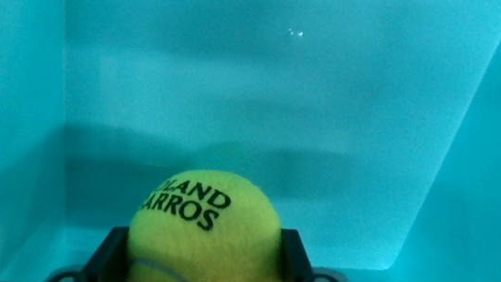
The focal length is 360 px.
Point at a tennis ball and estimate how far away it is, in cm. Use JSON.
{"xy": [205, 241], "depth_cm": 12.3}
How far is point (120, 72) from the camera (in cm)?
18.2
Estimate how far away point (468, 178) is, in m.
0.203
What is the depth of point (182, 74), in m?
0.185
